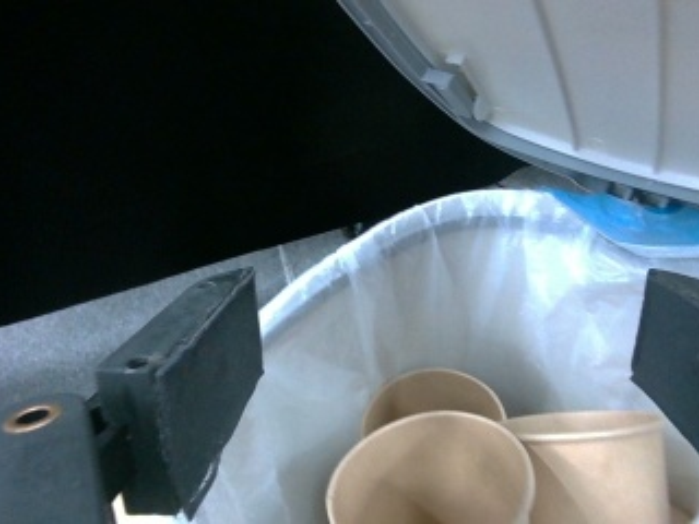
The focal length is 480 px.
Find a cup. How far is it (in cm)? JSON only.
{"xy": [427, 389], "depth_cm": 26.7}
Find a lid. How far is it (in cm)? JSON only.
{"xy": [691, 99], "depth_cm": 13.8}
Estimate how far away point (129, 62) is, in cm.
60.2
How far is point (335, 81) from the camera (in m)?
0.657
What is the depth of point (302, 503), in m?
0.202
